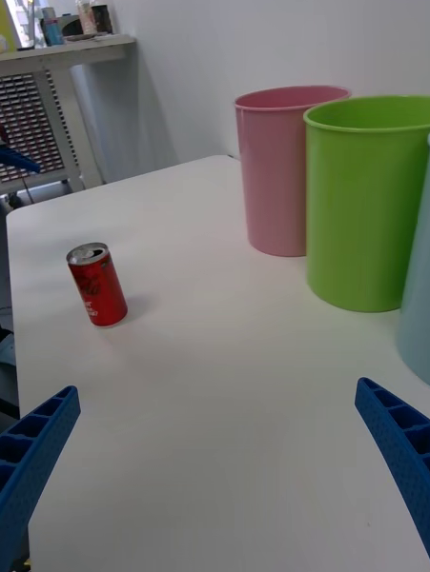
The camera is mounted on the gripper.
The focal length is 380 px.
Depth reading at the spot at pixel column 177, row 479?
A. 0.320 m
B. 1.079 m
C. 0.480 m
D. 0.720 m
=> A. 0.320 m
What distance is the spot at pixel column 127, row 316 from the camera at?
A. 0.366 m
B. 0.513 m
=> B. 0.513 m
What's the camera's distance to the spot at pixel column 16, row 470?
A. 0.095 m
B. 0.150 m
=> A. 0.095 m
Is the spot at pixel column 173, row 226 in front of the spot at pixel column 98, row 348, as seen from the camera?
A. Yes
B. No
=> B. No
